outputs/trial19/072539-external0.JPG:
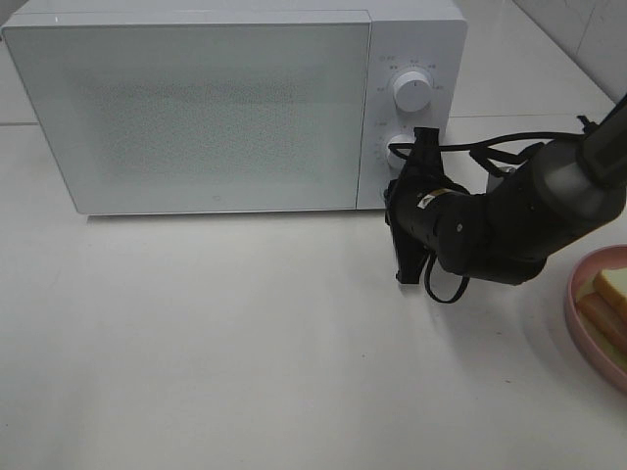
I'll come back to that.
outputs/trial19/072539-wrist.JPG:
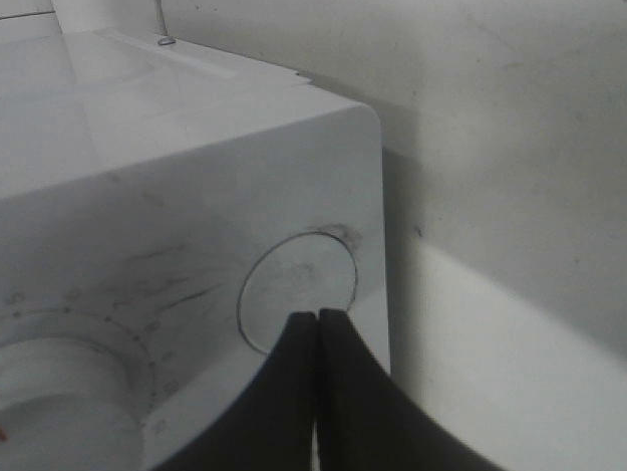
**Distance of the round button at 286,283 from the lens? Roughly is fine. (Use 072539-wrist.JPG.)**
128 mm

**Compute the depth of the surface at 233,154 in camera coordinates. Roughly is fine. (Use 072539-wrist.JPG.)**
109 mm

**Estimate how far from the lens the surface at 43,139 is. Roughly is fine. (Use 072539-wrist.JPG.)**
115 mm

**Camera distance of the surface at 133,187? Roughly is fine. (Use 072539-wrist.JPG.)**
100 mm

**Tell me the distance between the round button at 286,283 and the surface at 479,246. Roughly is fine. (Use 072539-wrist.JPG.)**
53 mm

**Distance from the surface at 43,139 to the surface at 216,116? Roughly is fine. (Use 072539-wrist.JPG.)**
39 mm

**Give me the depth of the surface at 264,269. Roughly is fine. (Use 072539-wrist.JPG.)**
123 mm

